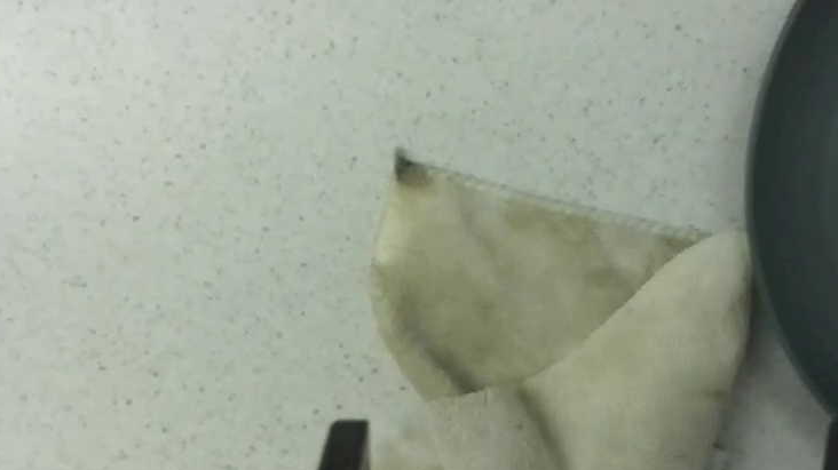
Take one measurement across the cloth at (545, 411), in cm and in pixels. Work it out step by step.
Real span ≈ 12.1 cm
Edges: (405, 378), (716, 453)
Span in pixels = √((716 - 405)² + (453 - 378)²) = 320 px
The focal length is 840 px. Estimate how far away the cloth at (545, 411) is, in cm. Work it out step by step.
Depth = focal length · real span / span in pixels = 840 · 12.1 / 320 = 31.8 cm
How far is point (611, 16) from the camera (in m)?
0.311
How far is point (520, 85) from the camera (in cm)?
31.6
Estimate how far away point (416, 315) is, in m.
0.326
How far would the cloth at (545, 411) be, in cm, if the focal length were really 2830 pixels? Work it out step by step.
Depth = focal length · real span / span in pixels = 2830 · 12.1 / 320 = 107.0 cm
